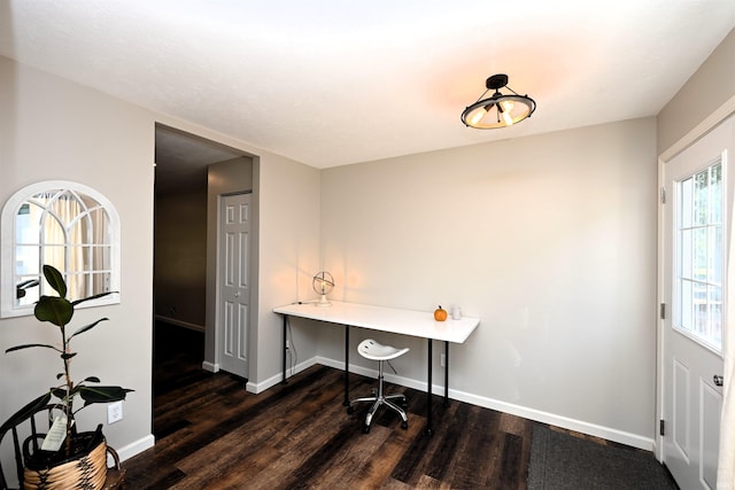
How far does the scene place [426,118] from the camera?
242 cm

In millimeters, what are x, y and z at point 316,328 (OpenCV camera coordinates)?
(-651, 1068, 3932)

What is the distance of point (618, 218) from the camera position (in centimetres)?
241

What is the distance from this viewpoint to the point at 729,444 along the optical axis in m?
1.15

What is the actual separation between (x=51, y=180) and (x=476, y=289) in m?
3.24

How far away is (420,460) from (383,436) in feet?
1.24

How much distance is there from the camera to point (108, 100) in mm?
2076

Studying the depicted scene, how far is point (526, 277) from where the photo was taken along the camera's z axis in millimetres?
2742

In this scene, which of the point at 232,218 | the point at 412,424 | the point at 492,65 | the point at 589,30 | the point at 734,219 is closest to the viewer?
the point at 734,219

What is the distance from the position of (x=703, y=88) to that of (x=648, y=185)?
82 cm

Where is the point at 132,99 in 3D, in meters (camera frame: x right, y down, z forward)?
(-1.63, -1.01, 2.14)

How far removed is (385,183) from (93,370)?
2.92 m

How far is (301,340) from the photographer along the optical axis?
12.3 feet

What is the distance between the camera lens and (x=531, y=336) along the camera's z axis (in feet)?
8.91

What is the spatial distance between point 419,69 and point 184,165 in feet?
11.0

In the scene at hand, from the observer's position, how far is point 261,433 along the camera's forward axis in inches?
98.1

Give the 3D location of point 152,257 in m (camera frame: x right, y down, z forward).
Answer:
(-1.63, 0.10, 2.34)

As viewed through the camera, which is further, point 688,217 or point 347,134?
point 347,134

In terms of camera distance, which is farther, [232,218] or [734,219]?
[232,218]

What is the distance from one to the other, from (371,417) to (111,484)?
167cm

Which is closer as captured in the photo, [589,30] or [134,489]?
[589,30]

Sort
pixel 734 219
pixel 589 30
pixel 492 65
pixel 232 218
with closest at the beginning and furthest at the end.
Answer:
pixel 734 219
pixel 589 30
pixel 492 65
pixel 232 218

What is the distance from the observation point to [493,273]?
2.88 m
